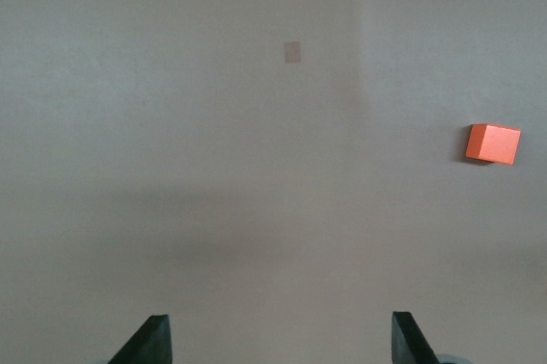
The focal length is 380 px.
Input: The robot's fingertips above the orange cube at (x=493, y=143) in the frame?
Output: no
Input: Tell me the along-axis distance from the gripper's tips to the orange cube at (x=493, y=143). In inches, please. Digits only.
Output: 13.7
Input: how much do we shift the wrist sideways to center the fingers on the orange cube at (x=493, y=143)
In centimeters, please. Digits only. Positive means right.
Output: 26.2
